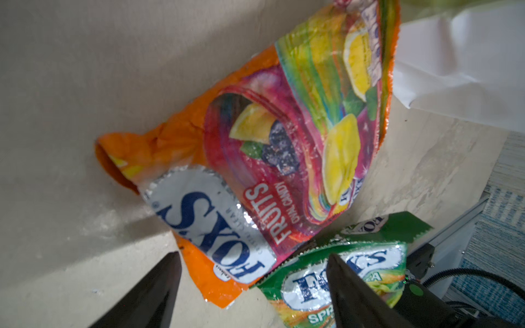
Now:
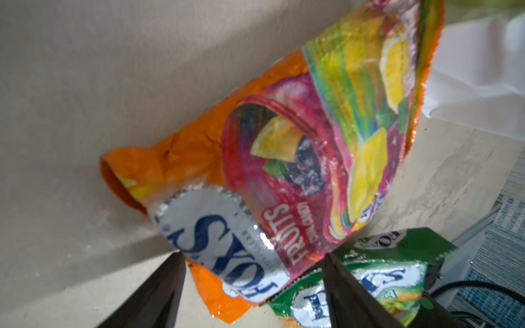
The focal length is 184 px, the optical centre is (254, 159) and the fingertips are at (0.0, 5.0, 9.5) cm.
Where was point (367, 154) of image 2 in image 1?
[338, 137]
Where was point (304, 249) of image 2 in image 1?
[287, 229]
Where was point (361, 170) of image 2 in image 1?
[334, 153]
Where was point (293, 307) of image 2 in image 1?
[283, 290]
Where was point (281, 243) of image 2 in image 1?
[264, 222]
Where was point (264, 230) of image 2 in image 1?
[246, 209]
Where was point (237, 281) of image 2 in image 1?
[224, 258]
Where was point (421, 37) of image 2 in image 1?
[384, 32]
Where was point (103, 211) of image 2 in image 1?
[99, 197]
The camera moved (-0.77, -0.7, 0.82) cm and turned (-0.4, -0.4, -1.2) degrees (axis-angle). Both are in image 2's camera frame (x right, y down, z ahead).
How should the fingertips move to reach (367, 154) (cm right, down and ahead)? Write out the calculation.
In image 1: (338, 137)
Lens distortion: small
With the camera's turn undone = (338, 137) rotated by (0.4, 0.4, 1.2) degrees = (340, 137)
Parallax in x = 340 - 367 = -27 px
Pixels from centre = 340 - 254 = 86 px
Depth = (focal length · move right - pixels from centre · move ahead) / parallax = (184 · (-0.77) - 86 · 0.82) / (-27) = (-141.68 - 70.52) / (-27) = -212.2 / (-27) = 7.9 cm
Right of the camera = (x - centre x) · depth / focal length = (367 - 254) · 7.9 / 184 = 4.9 cm
Down from the camera = (y - centre y) · depth / focal length = (154 - 159) · 7.9 / 184 = -0.2 cm
Offset = (right, down, depth) - fingertips = (4.9, -0.2, 7.9) - (0.0, 5.0, 9.5) = (4.9, -5.2, -1.6) cm
Would closing now pinch that exact spot? no
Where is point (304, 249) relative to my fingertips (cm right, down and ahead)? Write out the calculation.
In image 1: (287, 229)
Lens distortion: small
With the camera's turn undone = (287, 229) rotated by (0.4, 0.4, 1.2) degrees = (287, 228)
Parallax in y = 228 - 249 = -21 px
Pixels from centre = 228 - 159 = 69 px
Depth = (focal length · move down - pixels from centre · move ahead) / parallax = (184 · (-0.7) - 69 · 0.82) / (-21) = (-128.8 - 56.58) / (-21) = -185.38 / (-21) = 8.8 cm
Right of the camera ≈ 2.4 cm
Down from the camera ≈ 4.1 cm
Offset = (right, down, depth) - fingertips = (2.4, 4.1, 8.8) - (0.0, 5.0, 9.5) = (2.4, -0.9, -0.7) cm
Would closing now pinch that exact spot? maybe
